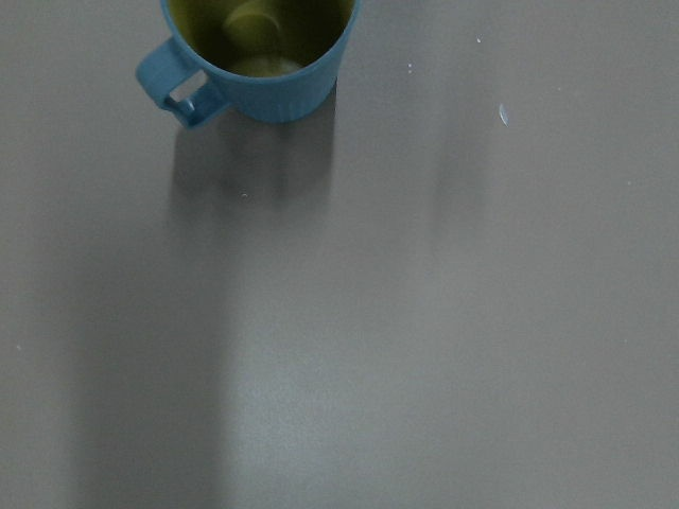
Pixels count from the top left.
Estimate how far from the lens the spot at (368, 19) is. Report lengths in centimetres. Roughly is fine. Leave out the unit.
31
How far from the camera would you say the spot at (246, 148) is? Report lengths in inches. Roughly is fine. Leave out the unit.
12
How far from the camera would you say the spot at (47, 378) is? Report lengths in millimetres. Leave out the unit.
302
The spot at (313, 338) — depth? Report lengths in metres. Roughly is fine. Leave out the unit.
0.32
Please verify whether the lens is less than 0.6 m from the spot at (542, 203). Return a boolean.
True
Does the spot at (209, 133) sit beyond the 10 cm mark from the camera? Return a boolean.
True
